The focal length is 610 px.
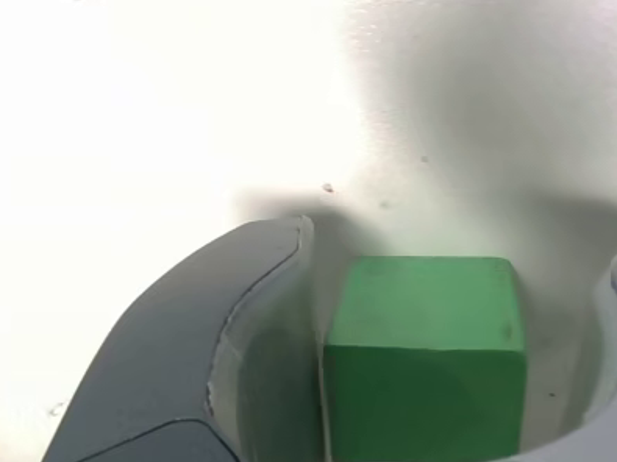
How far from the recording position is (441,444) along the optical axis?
12.4cm

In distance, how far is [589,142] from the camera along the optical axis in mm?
135

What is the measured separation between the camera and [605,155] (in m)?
0.14

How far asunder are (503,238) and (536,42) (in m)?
0.04

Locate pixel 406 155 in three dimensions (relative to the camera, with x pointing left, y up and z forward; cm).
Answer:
(-2.3, 1.7, 14.4)

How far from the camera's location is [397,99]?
13.9cm

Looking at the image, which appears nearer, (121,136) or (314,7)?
(314,7)

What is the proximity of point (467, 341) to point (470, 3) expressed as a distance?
69 millimetres

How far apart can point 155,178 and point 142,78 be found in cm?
2.5

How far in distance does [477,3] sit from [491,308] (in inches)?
2.47

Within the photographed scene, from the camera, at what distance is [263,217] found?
157mm

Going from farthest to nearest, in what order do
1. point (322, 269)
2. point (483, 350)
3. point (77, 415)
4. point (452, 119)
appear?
point (322, 269)
point (452, 119)
point (483, 350)
point (77, 415)

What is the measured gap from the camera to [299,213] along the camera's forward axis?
6.10 inches

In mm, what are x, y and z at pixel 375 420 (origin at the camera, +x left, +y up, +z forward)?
(-14, -40, 125)

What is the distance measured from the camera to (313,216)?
15.5cm

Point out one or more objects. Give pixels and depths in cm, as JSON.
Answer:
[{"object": "green cube", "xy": [424, 358], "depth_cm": 11.8}]

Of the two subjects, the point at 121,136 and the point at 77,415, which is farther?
the point at 121,136

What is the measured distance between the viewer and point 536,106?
0.13 m
